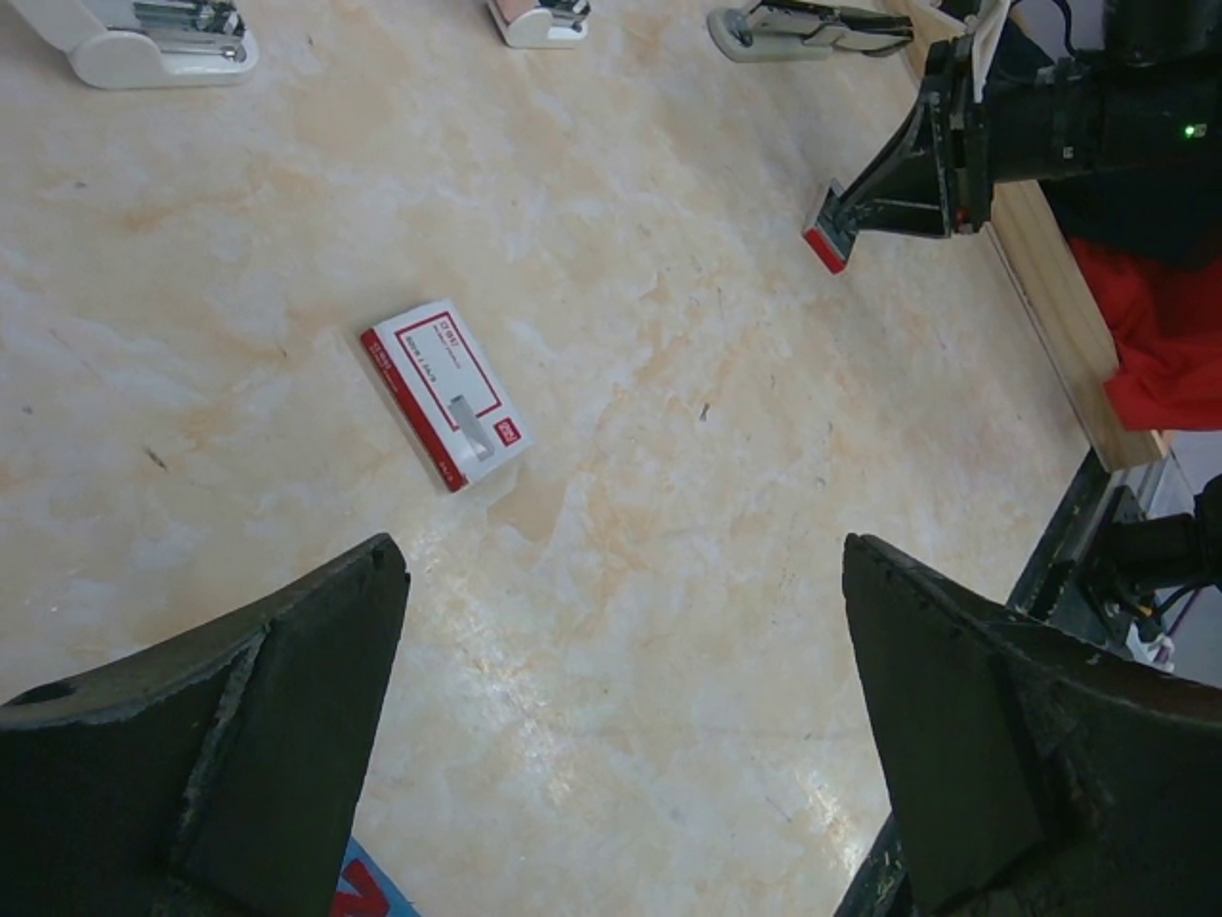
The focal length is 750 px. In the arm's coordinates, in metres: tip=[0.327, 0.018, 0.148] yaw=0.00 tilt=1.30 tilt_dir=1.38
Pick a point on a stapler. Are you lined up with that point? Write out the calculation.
Stapler: pixel (121, 42)
Spot straight below the gripper: (400, 638)
Error right in the picture ≈ -0.121 m
Error up in the picture ≈ 0.173 m
Picture right, in the arm's axes = (cos(yaw), sin(yaw)) = (cos(0.00), sin(0.00)) = (1.000, 0.000)
Picture up, in the arm's axes = (-sin(yaw), cos(yaw)) = (0.000, 1.000)
Move = error right × picture right + error up × picture up = -0.121 × (1.000, 0.000) + 0.173 × (0.000, 1.000) = (-0.121, 0.173) m
Goal = tip + move = (0.327, 0.018) + (-0.121, 0.173) = (0.206, 0.191) m
Length of the move = √((-0.121)² + 0.173²) = 0.211 m
Lined up (within 0.02 m)? 0.211 ≥ 0.02, so no
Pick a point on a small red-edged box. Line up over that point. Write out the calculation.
Small red-edged box: pixel (443, 383)
Spot straight below the gripper: (400, 638)
Error right in the picture ≈ 0.002 m
Error up in the picture ≈ 0.094 m
Picture right, in the arm's axes = (cos(yaw), sin(yaw)) = (cos(0.00), sin(0.00)) = (1.000, 0.000)
Picture up, in the arm's axes = (-sin(yaw), cos(yaw)) = (0.000, 1.000)
Move = error right × picture right + error up × picture up = 0.002 × (1.000, 0.000) + 0.094 × (0.000, 1.000) = (0.002, 0.094) m
Goal = tip + move = (0.327, 0.018) + (0.002, 0.094) = (0.329, 0.112) m
Length of the move = √(0.002² + 0.094²) = 0.094 m
Lined up before moving (within 0.02 m)? 0.094 ≥ 0.02, so no
